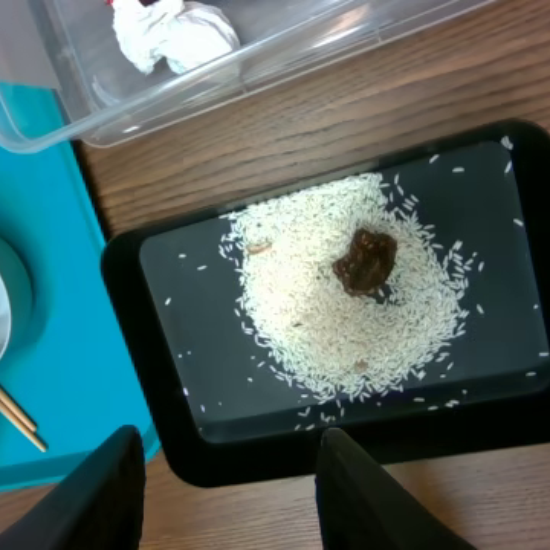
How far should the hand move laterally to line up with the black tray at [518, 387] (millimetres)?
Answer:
187 millimetres to the right
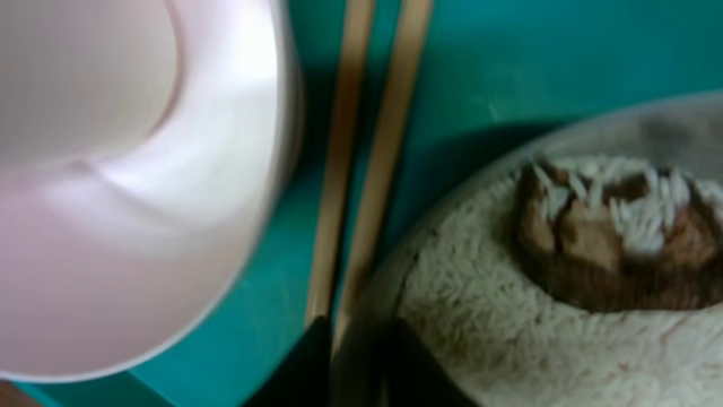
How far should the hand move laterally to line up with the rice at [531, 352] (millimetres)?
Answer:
45 millimetres to the right
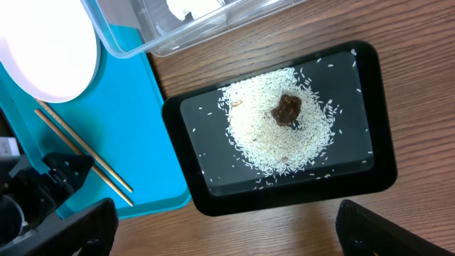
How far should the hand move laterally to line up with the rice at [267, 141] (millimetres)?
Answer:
59 millimetres to the right
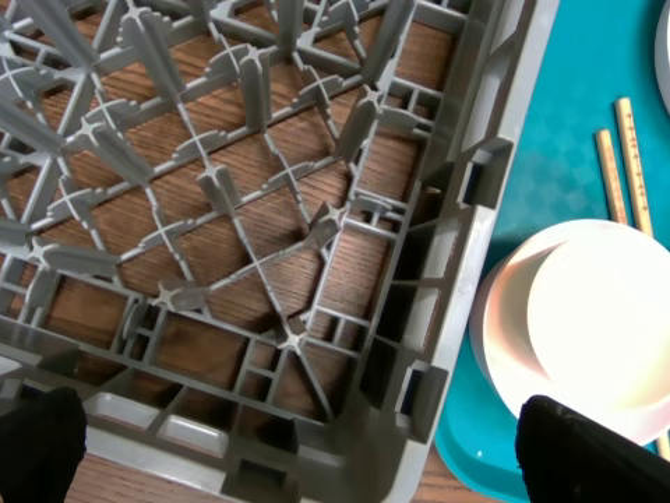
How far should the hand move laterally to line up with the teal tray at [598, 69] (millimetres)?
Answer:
192 millimetres to the right
